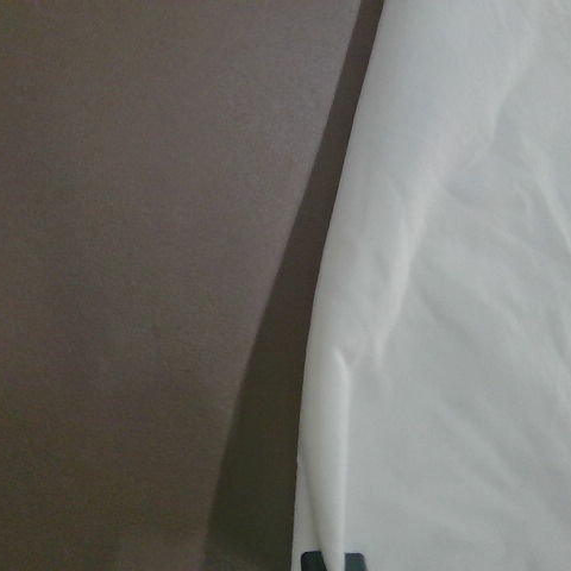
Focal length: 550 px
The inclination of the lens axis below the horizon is 59°.
